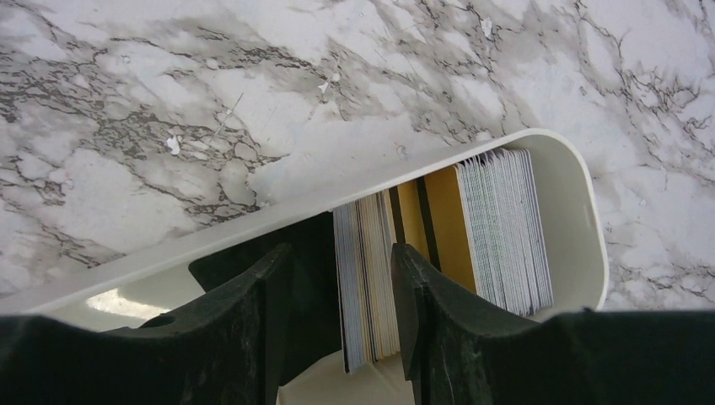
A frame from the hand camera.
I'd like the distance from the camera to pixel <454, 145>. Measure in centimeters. I'd say 23.5 centimeters.
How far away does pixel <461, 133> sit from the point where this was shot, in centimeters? Roughly 23.7 centimeters.
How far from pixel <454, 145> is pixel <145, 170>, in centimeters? Just about 17.8 centimeters.
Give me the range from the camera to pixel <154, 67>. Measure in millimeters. 182 millimeters.
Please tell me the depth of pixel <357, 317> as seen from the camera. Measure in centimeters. I'd say 16.7 centimeters.
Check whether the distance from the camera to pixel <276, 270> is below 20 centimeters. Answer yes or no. yes
